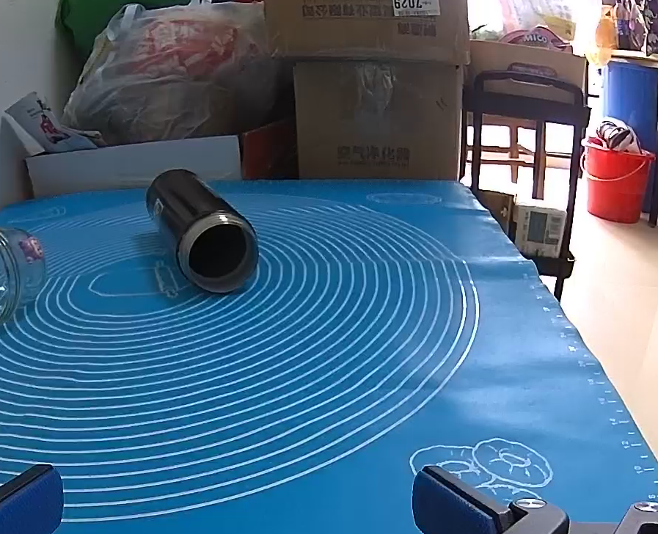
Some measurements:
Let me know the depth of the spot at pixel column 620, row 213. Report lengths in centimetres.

208.5

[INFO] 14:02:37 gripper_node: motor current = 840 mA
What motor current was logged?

840 mA

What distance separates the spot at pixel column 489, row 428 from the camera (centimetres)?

26.4

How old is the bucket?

Can't tell from the photo.

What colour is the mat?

Blue with white lines.

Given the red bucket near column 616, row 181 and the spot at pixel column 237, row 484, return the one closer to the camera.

spot at pixel column 237, row 484

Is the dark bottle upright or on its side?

It is lying on its side with its mouth open.

